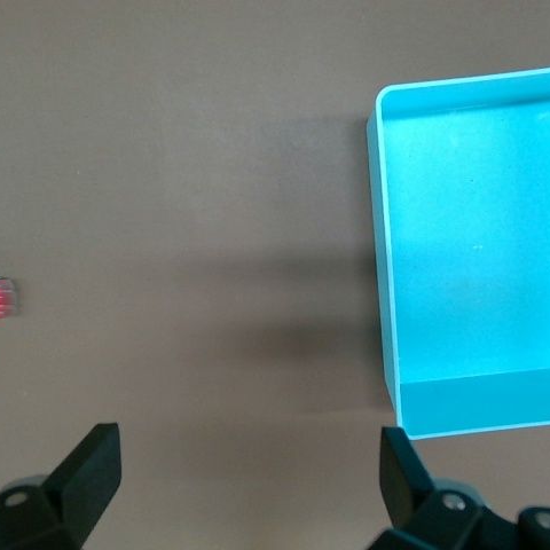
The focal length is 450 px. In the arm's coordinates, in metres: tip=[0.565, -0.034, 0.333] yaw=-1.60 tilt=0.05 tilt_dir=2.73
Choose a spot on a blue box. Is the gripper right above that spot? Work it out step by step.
Blue box: pixel (508, 178)
Where the gripper would land: (276, 282)
Offset right in the image ≈ 0.249 m
Offset up in the image ≈ 0.110 m
Image right, in the arm's axes = (cos(yaw), sin(yaw)) = (cos(-1.60), sin(-1.60)) = (-0.029, -1.000)
Image up, in the arm's axes = (-sin(yaw), cos(yaw)) = (1.000, -0.029)
Move = offset right · image right + offset up · image up = 0.249 · (-0.029, -1.000) + 0.110 · (1.000, -0.029) = (0.103, -0.252) m
Goal = tip + move = (0.565, -0.034) + (0.103, -0.252) = (0.668, -0.286) m
Distance to move = √(0.103² + (-0.252)²) = 0.272 m
Lined up (within 0.02 m)? 0.272 ≥ 0.02, so no
